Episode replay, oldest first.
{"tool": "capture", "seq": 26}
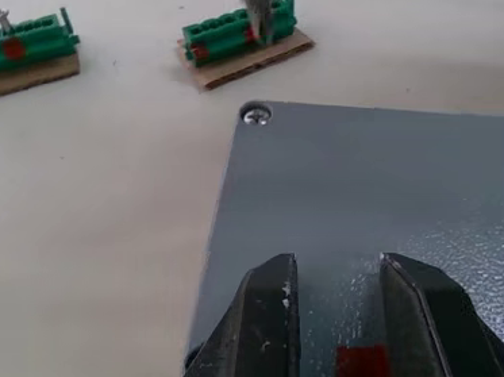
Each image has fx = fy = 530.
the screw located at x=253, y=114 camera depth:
13 centimeters
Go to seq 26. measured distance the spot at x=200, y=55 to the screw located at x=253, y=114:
9 centimeters
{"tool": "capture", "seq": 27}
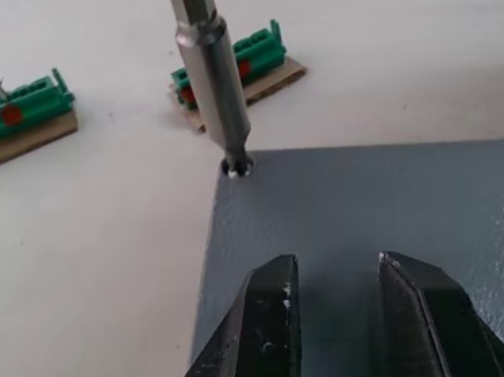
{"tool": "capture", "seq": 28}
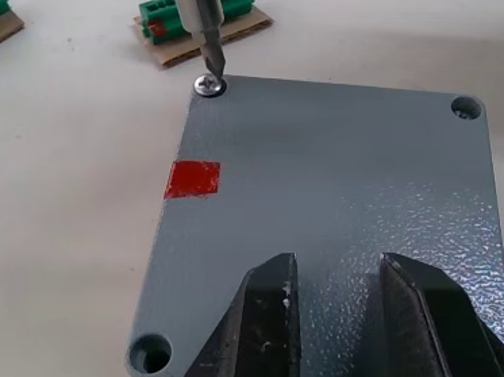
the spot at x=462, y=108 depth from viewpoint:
13 centimeters
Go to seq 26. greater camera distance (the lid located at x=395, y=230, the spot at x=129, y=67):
The spot at x=129, y=67
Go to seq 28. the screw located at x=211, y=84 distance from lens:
13 centimeters
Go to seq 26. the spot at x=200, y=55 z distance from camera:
22 centimeters
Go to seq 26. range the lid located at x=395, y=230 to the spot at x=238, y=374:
6 centimeters
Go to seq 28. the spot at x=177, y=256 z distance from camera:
11 centimeters
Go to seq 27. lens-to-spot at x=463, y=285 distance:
10 centimeters
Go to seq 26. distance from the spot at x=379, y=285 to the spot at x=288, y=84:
14 centimeters
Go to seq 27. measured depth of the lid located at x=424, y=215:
11 centimeters
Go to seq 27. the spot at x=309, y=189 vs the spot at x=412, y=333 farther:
The spot at x=309, y=189
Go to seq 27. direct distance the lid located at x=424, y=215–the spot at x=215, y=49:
5 centimeters
